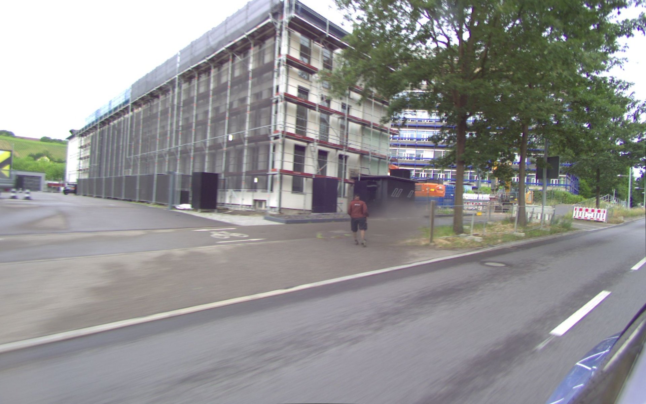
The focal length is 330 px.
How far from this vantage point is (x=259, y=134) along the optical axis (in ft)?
63.0

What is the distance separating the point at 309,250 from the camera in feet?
27.5

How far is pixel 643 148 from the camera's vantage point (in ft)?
83.5

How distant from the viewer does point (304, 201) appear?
2011cm

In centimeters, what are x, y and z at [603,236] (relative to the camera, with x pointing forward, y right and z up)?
(1477, 1259, -165)

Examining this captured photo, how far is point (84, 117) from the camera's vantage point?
5462cm

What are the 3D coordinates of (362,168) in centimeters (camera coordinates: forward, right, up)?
(2354, 308, 201)

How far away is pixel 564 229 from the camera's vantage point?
1582cm

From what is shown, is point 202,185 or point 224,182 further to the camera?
point 224,182

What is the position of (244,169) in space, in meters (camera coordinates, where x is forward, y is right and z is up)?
(21.94, -4.91, 1.83)

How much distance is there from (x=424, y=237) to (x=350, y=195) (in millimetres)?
12585

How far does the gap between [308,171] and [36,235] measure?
13.8 metres

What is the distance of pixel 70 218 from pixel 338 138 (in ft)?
44.8

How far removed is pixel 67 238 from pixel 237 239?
4.09 meters

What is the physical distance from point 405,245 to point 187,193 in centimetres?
1422

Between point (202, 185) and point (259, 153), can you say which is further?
point (259, 153)

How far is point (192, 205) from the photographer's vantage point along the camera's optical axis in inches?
692

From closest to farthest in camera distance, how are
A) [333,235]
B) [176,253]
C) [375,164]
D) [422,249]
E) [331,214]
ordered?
[176,253], [422,249], [333,235], [331,214], [375,164]

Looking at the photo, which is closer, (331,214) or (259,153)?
(331,214)

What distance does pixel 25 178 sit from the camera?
64431 millimetres

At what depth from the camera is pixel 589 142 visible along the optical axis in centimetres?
1711

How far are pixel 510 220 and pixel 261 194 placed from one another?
14715 mm

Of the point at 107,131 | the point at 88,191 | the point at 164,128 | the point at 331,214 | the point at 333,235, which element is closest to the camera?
the point at 333,235
